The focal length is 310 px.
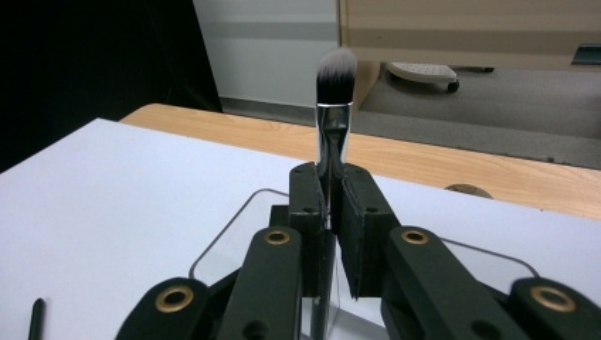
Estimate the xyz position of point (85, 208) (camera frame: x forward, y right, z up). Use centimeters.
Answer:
(33.2, -23.2, -4.3)

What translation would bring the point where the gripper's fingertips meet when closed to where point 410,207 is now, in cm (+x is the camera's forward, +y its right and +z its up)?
(16.3, 9.0, -2.7)

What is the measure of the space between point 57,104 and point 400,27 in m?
1.309

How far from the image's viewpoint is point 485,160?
13.34 inches

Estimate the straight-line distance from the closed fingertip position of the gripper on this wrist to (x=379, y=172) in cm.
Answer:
24.7

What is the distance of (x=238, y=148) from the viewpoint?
0.386 metres

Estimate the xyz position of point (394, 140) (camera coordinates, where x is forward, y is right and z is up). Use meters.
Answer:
(0.390, 0.120, 0.036)

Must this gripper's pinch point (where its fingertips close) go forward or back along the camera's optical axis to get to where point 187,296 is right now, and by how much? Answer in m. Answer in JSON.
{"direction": "back", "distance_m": 0.057}

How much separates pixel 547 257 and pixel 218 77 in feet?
5.415

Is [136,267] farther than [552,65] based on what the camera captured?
No

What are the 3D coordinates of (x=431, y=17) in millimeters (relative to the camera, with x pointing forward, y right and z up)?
(1115, 480, 554)

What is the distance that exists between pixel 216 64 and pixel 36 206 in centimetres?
140.0

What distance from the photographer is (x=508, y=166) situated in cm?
32.8

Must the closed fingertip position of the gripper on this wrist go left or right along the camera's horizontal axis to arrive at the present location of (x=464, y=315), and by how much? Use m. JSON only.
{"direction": "right", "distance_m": 0.017}

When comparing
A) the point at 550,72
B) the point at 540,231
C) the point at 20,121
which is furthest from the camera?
the point at 550,72

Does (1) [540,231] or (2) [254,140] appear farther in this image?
(2) [254,140]

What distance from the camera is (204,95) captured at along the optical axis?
150.8 cm

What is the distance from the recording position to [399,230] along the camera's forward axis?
7.2cm

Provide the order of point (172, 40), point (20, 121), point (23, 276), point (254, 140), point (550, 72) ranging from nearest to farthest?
point (23, 276) → point (254, 140) → point (20, 121) → point (172, 40) → point (550, 72)

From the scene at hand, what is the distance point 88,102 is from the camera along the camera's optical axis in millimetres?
1211

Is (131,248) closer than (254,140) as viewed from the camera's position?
Yes

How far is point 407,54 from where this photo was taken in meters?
1.233

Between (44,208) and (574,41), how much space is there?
4.604 ft

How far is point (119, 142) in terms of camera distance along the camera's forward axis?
1.428ft

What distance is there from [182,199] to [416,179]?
250mm

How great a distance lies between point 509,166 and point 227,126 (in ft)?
1.208

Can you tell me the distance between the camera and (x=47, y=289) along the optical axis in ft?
0.840
